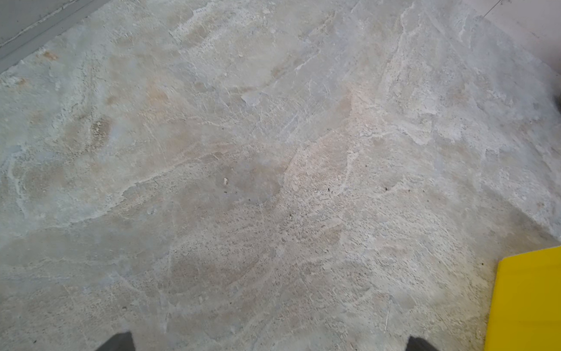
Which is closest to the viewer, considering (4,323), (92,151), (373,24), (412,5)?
(4,323)

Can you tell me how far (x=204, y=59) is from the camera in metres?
0.247

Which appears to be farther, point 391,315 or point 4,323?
point 391,315

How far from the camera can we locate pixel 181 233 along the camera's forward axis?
19.2cm

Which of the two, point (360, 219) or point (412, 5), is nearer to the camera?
point (360, 219)

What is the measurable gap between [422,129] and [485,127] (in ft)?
0.310

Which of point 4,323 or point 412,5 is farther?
point 412,5

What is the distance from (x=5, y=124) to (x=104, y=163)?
64mm

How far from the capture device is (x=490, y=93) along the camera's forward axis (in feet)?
1.189

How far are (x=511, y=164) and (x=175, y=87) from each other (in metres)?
0.356

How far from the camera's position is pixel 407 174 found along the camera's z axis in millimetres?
270

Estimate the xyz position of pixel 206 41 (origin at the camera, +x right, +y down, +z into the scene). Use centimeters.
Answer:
(-6.6, -11.2, 25.5)

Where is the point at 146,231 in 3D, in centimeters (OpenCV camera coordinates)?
(-8.7, 3.4, 18.6)

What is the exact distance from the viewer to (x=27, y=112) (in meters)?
0.189

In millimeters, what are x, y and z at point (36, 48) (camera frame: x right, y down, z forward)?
(-178, -87, 207)

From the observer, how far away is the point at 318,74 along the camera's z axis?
281mm

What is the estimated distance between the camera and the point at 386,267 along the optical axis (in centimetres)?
22.9

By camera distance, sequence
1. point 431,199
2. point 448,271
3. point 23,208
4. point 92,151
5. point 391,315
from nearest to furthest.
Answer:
point 23,208 < point 92,151 < point 391,315 < point 448,271 < point 431,199

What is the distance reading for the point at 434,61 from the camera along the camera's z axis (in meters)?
0.350

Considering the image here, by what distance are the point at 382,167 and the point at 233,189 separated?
0.138 m

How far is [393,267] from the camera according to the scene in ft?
0.758

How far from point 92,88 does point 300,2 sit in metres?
0.223

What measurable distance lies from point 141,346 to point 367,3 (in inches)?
15.32
